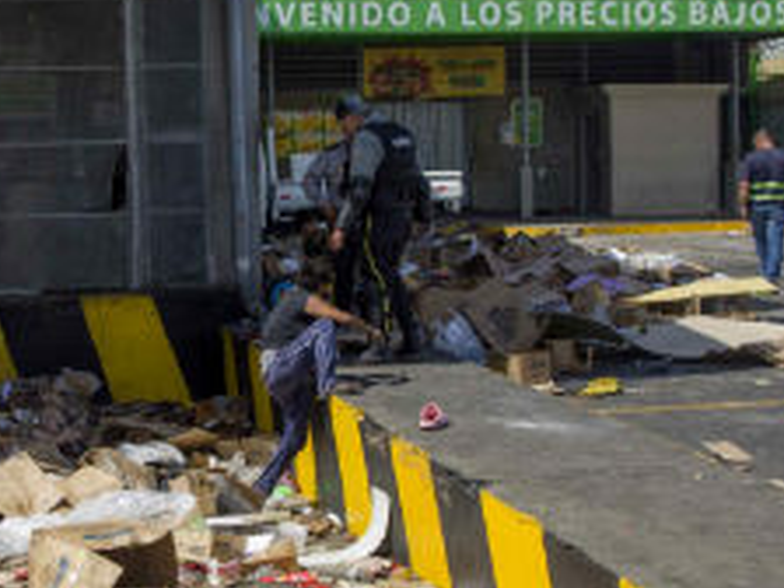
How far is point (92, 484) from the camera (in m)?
8.742
